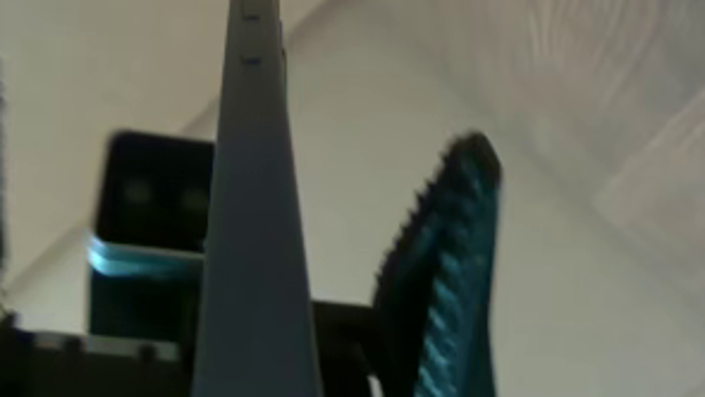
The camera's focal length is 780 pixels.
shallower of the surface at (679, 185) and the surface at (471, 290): surface at (471, 290)
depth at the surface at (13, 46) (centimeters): 61.3
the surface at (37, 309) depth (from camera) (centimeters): 95.4
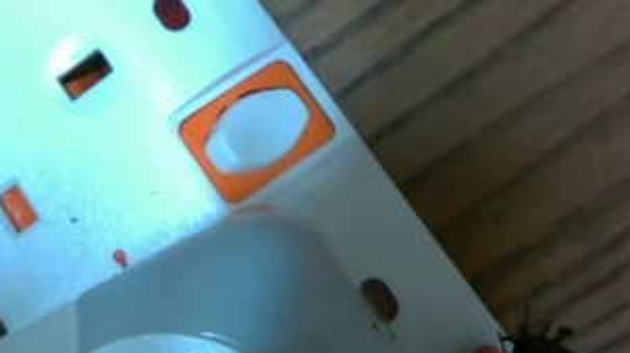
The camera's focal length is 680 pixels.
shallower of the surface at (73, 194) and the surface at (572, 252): surface at (73, 194)
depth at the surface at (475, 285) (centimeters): 13.1
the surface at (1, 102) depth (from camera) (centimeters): 10.4
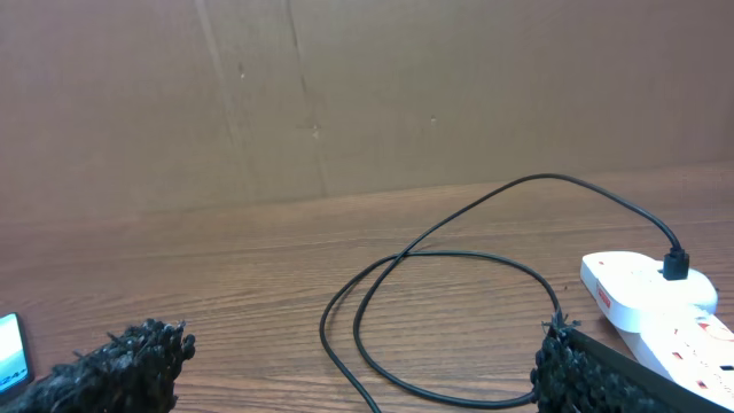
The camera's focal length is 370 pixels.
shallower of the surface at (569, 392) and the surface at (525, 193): surface at (569, 392)
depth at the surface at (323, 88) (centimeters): 59.2
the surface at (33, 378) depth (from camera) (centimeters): 36.8
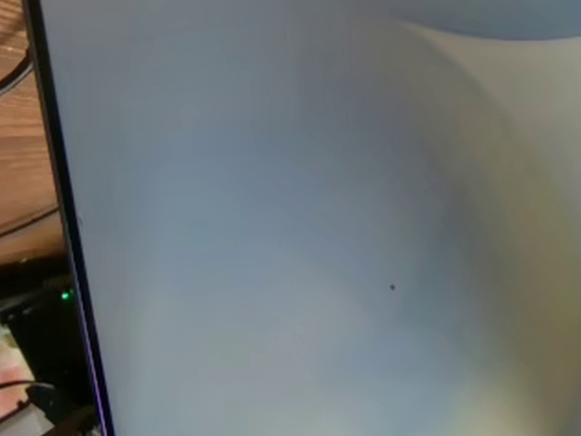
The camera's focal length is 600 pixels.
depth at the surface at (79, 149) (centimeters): 7.6
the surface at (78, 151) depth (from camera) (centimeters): 7.6
